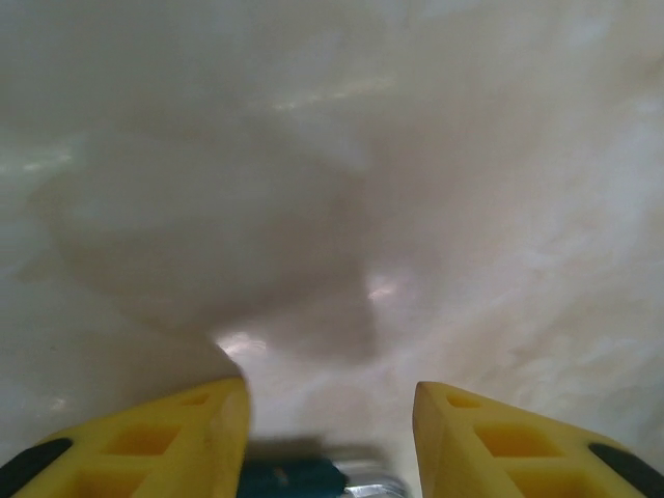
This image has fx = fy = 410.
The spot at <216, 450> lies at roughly 2.8 inches from the camera.
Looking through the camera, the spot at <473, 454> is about 2.4 inches away.
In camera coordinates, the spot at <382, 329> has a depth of 3.9 inches.
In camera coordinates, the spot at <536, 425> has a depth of 2.7 inches.
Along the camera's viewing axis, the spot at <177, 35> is 2.4 inches out.
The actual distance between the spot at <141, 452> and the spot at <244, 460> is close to 1.3 inches.
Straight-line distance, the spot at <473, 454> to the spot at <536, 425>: 0.6 inches.
